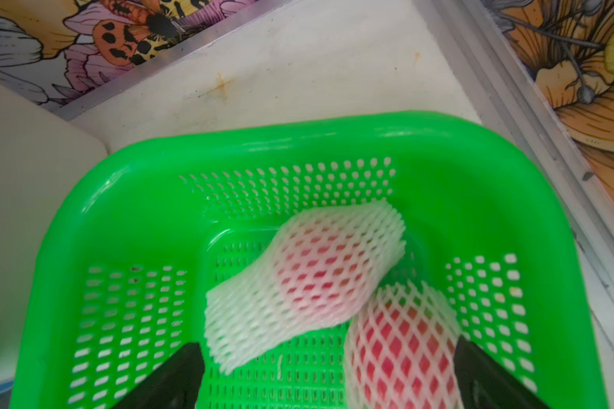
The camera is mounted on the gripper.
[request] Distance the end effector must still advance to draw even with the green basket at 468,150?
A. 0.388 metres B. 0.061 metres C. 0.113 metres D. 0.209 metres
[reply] B.
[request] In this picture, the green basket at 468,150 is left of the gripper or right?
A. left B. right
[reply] B.
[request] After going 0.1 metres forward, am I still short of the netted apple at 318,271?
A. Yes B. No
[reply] B.
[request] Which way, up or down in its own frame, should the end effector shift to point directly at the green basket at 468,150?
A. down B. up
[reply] B.
